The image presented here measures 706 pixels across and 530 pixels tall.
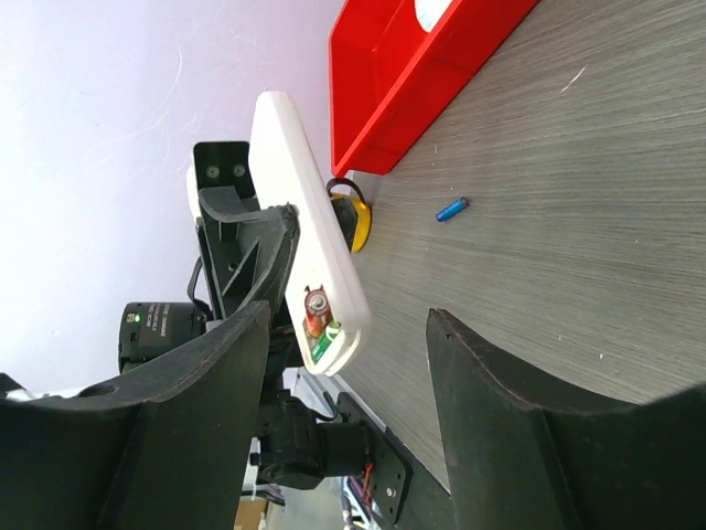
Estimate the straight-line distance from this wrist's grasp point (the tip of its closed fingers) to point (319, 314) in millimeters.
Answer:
23

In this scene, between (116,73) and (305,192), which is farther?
(116,73)

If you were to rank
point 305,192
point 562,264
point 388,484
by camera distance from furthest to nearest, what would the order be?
1. point 388,484
2. point 562,264
3. point 305,192

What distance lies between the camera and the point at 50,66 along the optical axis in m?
0.59

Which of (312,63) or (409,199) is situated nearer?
(409,199)

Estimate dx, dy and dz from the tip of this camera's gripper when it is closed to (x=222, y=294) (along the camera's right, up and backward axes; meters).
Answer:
(-0.067, 0.002, -0.077)

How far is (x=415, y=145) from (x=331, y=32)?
11.02 inches

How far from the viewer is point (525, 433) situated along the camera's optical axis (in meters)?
0.07

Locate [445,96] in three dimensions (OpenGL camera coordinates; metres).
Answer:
(0.099, 0.185, -0.473)

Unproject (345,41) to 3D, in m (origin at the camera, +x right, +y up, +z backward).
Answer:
(-0.014, 0.359, -0.691)

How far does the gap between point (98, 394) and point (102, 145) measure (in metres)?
0.67

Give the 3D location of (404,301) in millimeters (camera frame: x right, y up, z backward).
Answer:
(59, -45, -518)

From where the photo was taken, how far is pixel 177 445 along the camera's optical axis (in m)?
0.07

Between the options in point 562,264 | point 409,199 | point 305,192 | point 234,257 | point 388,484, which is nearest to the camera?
point 305,192

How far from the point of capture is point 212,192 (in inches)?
10.30

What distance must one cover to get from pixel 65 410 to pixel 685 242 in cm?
30.1

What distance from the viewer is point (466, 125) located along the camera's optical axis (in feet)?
1.50

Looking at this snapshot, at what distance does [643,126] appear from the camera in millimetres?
279

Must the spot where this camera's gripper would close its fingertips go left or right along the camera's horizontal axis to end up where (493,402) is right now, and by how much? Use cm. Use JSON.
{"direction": "right", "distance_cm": 2.8}

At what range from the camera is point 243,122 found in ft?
2.27

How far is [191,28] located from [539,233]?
0.59 metres

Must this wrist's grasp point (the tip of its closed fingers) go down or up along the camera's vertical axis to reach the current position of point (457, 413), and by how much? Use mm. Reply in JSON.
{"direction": "down", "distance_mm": 19}

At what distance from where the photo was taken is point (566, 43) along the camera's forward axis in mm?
347

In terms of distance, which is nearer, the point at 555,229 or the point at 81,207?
the point at 555,229

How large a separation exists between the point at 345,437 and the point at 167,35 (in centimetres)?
61.8

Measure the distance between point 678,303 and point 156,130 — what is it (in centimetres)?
67.1

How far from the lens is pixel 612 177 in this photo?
0.29 metres
